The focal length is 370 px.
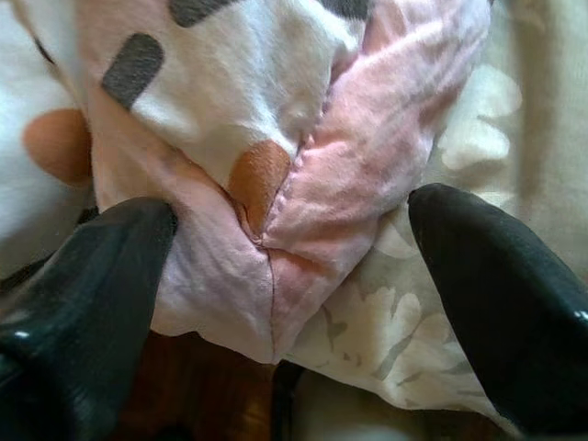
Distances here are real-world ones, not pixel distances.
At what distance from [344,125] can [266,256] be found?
0.131 ft

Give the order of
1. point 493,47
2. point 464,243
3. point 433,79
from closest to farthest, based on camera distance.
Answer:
point 464,243 → point 433,79 → point 493,47

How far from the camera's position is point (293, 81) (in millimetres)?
83

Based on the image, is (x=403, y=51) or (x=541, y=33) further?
(x=541, y=33)

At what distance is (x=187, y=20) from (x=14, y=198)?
75 millimetres

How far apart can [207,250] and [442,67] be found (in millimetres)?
79

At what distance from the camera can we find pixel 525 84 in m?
0.121

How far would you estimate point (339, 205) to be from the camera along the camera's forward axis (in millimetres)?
96

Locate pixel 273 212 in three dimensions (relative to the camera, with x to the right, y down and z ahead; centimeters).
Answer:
(-0.5, -0.1, 9.4)

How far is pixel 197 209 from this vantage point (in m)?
0.096

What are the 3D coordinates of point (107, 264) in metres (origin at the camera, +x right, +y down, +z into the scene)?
(-0.032, 0.008, 0.064)

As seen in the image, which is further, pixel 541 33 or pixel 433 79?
pixel 541 33

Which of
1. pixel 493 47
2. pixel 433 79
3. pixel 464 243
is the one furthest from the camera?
pixel 493 47

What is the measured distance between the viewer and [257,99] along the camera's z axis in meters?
0.082

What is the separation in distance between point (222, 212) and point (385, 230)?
5.5cm

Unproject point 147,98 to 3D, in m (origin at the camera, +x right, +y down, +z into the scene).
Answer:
(-0.034, -0.028, 0.086)

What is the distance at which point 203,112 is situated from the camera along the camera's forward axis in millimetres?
85

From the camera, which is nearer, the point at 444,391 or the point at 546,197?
the point at 546,197

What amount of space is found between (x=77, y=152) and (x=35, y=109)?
0.016 m

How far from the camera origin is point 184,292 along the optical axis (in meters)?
0.100

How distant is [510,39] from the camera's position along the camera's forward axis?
0.121m

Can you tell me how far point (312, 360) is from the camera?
5.74 inches

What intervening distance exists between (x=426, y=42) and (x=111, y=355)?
0.099 m
